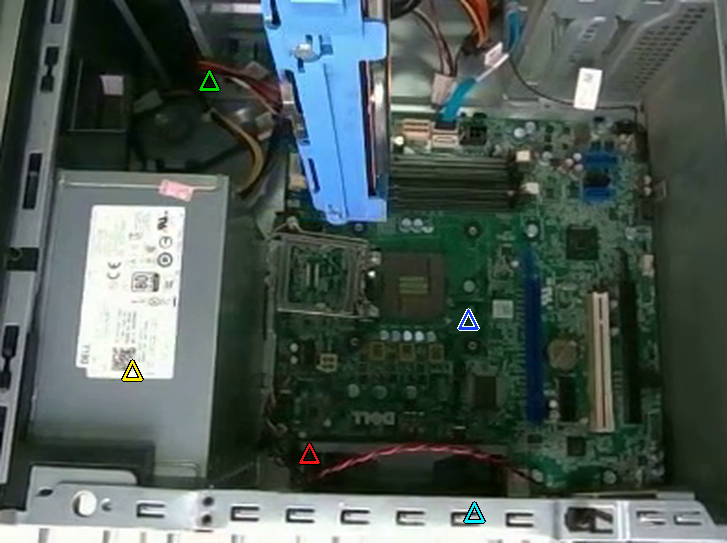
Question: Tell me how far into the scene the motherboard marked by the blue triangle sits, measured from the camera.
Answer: Somewhere near 469mm.

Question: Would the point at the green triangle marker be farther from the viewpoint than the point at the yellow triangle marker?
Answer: Yes.

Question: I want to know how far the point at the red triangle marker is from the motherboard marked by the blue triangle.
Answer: roughly 176mm

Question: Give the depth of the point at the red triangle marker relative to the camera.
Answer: Somewhere near 327mm.

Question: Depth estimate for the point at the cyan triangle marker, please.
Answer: About 297mm.

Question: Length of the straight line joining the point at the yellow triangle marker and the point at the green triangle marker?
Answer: Just about 240mm.

